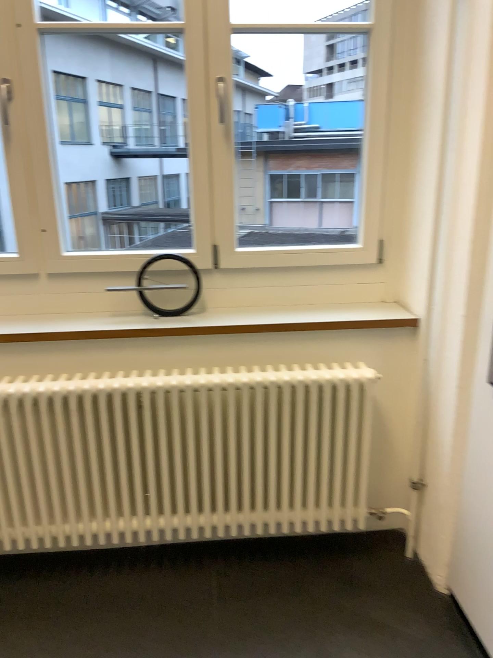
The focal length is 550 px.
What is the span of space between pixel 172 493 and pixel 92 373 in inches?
19.7

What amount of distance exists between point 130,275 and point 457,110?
1.20m

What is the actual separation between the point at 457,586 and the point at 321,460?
0.56 m

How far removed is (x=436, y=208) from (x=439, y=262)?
0.19m

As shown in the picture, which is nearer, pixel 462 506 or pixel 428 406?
pixel 462 506

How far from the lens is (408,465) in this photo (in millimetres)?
1960

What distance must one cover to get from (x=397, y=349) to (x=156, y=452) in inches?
35.3

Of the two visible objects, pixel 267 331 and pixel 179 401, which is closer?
pixel 179 401

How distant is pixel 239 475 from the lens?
187 centimetres

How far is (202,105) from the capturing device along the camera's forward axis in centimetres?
184

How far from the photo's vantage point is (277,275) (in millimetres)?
2045

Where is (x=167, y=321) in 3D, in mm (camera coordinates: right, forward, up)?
(-275, 1908, 2)

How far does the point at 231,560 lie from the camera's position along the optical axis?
2.01m

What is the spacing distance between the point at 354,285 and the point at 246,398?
637 mm

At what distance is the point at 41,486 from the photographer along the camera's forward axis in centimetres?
186

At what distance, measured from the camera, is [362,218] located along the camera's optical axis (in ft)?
6.74

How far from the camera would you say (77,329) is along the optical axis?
186 centimetres

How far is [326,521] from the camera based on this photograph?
6.31 feet

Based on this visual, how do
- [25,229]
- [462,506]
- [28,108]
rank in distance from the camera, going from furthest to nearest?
[25,229] → [28,108] → [462,506]

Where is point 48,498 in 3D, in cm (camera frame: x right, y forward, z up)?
(-68, 187, -61)

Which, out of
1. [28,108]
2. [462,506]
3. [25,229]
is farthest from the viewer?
[25,229]

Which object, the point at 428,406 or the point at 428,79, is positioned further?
the point at 428,406

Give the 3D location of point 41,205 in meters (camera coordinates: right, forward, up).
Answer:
(-0.70, 1.88, 0.40)
